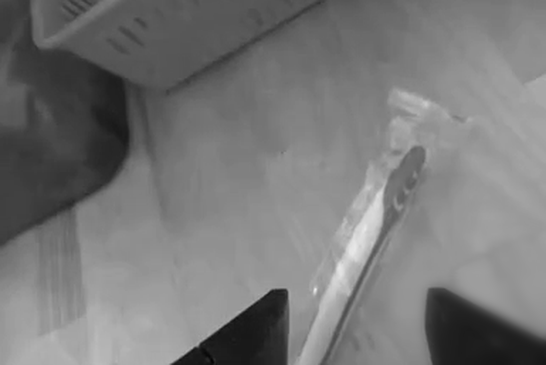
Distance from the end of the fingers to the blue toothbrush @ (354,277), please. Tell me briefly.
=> Close to 0.033 m.
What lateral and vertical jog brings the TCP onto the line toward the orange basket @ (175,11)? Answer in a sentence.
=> Shift it 0.060 m to the left and 0.071 m up.
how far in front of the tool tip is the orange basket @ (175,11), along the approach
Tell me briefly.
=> 0.085 m forward.
